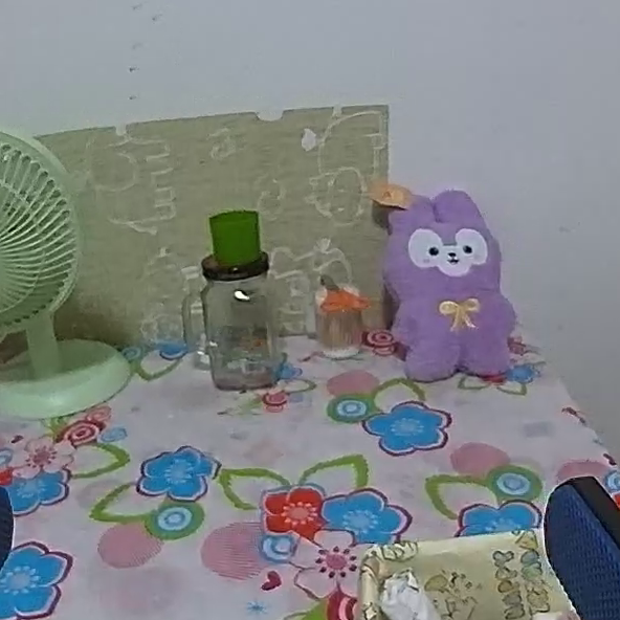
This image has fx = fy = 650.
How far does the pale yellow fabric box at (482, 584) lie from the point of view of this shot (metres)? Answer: roughly 0.319 metres
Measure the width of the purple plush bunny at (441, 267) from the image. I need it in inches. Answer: roughly 4.8 inches
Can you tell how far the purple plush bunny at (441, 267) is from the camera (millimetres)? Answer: roughly 690 millimetres
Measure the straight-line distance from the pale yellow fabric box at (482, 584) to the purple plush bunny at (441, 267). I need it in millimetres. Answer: roughly 423 millimetres
